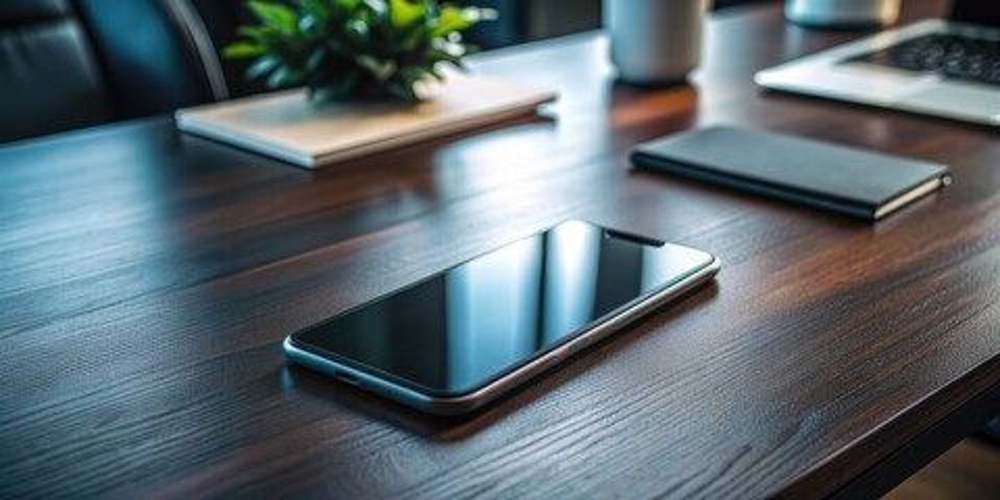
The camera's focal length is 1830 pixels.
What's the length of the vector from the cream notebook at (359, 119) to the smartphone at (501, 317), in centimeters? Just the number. 23.2
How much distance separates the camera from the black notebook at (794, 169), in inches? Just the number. 28.9
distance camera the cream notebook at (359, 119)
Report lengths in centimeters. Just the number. 80.7
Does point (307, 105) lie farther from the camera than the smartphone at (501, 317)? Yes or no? yes
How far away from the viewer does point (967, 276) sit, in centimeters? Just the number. 64.3
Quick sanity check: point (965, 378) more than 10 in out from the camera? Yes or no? yes
